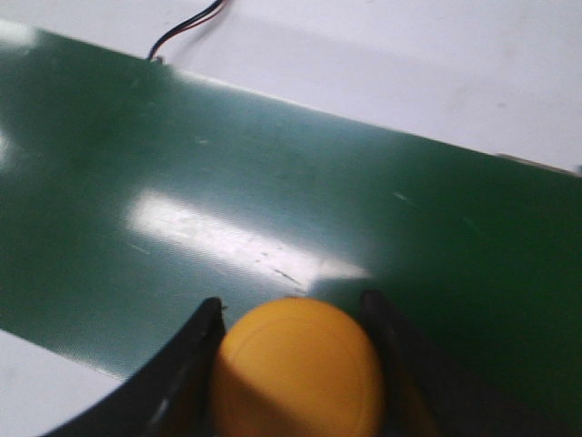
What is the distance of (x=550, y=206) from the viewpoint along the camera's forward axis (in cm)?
19.3

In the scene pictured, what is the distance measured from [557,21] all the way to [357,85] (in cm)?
12.8

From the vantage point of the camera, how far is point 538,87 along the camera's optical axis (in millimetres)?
272

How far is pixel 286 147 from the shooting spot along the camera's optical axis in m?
0.213

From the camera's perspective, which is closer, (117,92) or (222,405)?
(222,405)

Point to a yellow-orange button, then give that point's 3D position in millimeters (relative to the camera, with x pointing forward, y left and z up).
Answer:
(297, 369), at (89, -2, -32)

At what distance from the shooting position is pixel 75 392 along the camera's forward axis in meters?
0.279

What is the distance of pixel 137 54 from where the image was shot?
31.2 centimetres

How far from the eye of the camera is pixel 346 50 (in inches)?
11.54

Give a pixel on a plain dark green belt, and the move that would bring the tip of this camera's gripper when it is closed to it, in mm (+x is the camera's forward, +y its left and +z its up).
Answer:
[273, 199], offset (93, 10, 36)

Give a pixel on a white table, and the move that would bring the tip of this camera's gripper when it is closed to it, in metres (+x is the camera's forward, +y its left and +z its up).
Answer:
(437, 64), offset (0.167, -0.091, 0.122)

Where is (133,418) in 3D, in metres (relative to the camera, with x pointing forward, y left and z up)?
(0.065, 0.022, -0.030)

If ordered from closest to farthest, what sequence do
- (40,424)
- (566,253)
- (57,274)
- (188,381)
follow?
(188,381), (566,253), (57,274), (40,424)

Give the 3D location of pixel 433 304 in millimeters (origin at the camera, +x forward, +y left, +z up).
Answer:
(194, -62, -41)

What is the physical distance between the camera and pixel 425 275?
0.643ft

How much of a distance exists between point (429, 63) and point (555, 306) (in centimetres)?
16.5

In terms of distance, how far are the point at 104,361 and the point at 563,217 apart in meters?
0.213

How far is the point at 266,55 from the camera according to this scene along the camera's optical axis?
0.300m

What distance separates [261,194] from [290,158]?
2.2 cm

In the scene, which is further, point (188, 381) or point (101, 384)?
point (101, 384)
